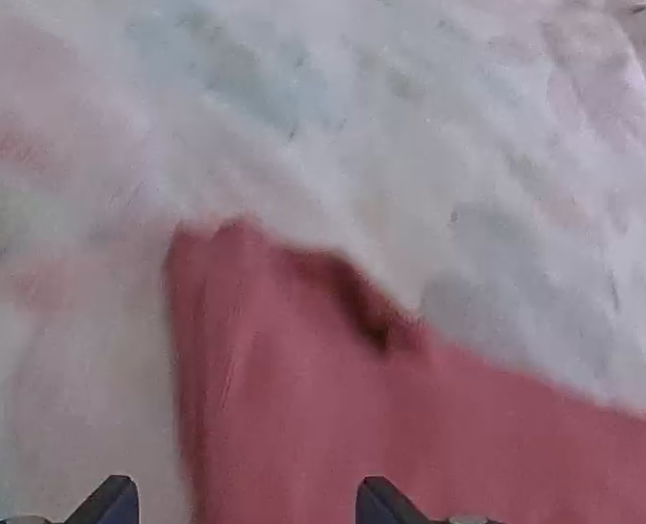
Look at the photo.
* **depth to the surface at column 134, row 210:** 30.5 centimeters.
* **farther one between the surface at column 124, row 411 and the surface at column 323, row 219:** The surface at column 323, row 219.
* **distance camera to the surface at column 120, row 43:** 38.8 centimeters.
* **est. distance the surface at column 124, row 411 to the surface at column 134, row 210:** 9.8 centimeters.
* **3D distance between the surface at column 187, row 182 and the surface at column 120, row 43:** 10.9 centimeters.
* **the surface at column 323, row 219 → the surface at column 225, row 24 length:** 17.1 centimeters.
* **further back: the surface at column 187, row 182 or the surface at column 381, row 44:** The surface at column 381, row 44.
